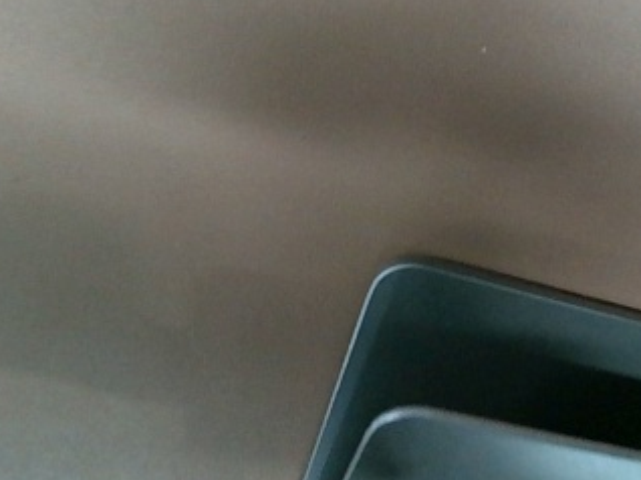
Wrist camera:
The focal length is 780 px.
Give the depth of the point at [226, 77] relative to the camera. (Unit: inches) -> 6.8
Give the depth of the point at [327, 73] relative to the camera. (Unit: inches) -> 6.8
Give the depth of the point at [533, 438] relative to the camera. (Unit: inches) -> 6.5
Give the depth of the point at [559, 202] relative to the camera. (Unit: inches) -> 7.2
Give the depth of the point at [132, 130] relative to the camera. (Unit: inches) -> 7.1
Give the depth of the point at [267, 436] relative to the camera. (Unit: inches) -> 8.5
